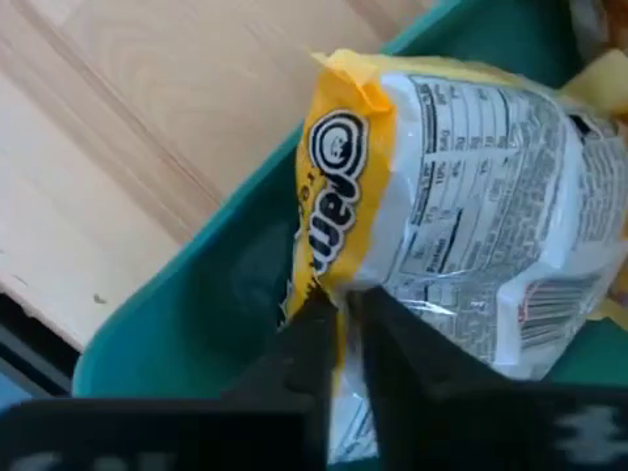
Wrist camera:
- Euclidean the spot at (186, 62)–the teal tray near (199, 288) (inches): 3.1
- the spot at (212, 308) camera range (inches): 6.2
